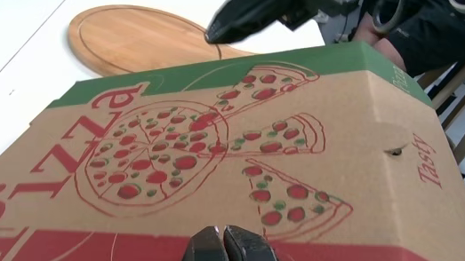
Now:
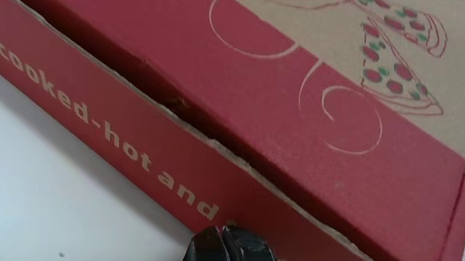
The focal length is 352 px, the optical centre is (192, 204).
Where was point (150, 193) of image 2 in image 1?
out of view
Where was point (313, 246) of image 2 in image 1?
out of view
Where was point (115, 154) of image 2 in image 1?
out of view
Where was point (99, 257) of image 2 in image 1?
out of view
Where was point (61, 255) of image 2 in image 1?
out of view
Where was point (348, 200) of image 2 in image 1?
out of view
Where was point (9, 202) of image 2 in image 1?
out of view
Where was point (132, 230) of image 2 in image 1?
out of view
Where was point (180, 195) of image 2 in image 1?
out of view
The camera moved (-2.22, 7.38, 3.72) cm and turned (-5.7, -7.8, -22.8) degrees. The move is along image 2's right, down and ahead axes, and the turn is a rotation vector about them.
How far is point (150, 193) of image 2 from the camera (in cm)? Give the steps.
Match in image 1: out of view, so can't triangulate
Estimated depth ≈ 11.6 cm
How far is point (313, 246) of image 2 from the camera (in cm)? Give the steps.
Match in image 1: out of view, so can't triangulate
Estimated depth ≈ 8.2 cm
